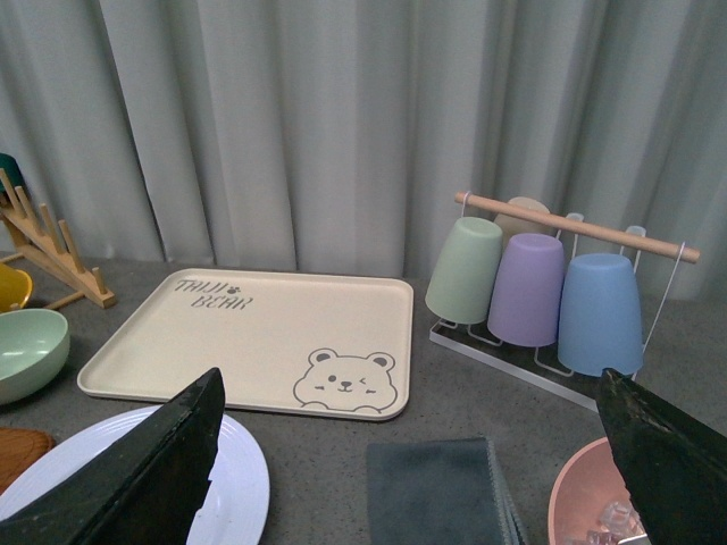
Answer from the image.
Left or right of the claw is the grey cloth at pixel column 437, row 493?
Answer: It's right for the grey cloth at pixel column 437, row 493.
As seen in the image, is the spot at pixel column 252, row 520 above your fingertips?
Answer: No.
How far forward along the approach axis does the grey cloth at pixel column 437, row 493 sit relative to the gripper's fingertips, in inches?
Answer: 6.4in from the fingertips.
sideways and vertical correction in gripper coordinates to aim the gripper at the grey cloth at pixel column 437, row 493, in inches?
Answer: The gripper should go 2.1in to the right and 11.0in down.
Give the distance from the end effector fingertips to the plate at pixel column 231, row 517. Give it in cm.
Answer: Something like 32.7cm.
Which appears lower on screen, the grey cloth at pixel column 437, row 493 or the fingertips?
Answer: The grey cloth at pixel column 437, row 493 is lower in the 2D image.
